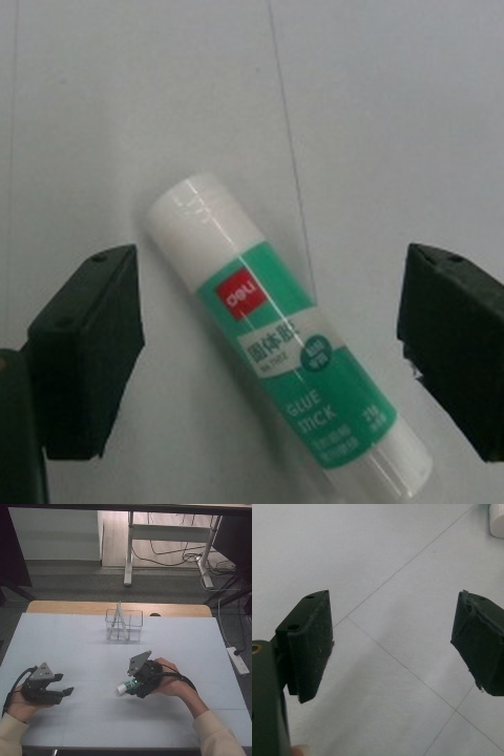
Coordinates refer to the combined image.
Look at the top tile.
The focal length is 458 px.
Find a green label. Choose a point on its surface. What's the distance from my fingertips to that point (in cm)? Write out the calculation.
Where the fingertips would meet: pixel (266, 278), depth ≈ 11.2 cm
Green label: pixel (280, 339), depth ≈ 11.4 cm
Forward = object depth - fingertip depth = 11.4 - 11.2 = 0.2 cm
Right of the fingertips ≈ 0.4 cm
Down from the fingertips ≈ 1.5 cm
Straight-line distance = √(forward² + right² + down²) = √(0.2² + 0.4² + 1.5²) = 1.6 cm
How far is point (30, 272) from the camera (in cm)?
13.4
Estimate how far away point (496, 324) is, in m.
0.069
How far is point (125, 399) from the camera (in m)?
0.128
